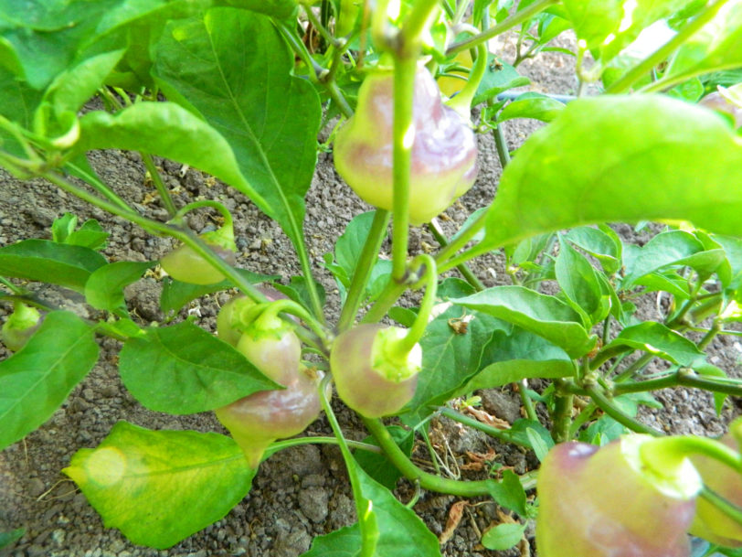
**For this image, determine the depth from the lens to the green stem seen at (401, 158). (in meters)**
0.239

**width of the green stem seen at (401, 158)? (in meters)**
0.004

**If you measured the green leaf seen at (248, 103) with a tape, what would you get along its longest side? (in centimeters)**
8.7

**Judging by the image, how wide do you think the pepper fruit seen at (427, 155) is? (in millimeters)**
38

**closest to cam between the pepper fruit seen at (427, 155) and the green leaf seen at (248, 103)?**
pepper fruit

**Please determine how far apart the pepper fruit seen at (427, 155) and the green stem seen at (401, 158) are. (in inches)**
0.7

